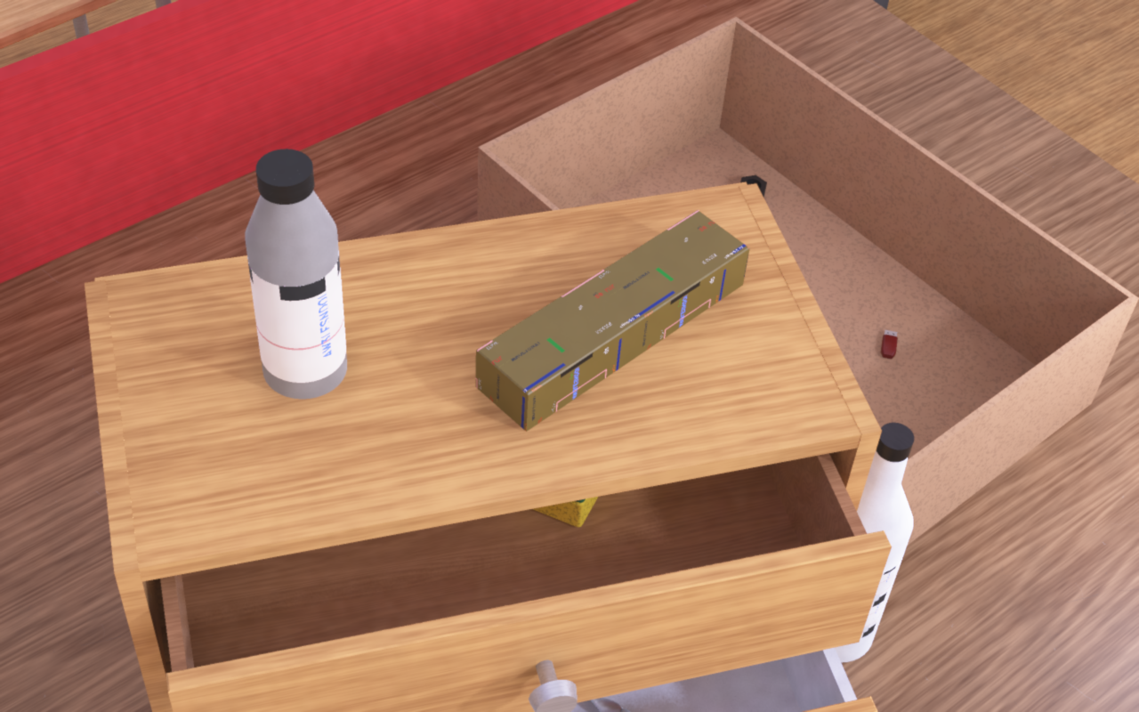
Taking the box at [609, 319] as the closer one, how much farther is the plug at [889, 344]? Roughly 0.9 m.
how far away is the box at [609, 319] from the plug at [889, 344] Around 0.9 m.
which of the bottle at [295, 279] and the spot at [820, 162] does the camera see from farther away The spot at [820, 162] sits farther back.
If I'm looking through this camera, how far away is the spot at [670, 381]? The camera is 1.0 m from the spot at [670, 381].
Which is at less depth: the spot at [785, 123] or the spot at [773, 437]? The nearer one is the spot at [773, 437].
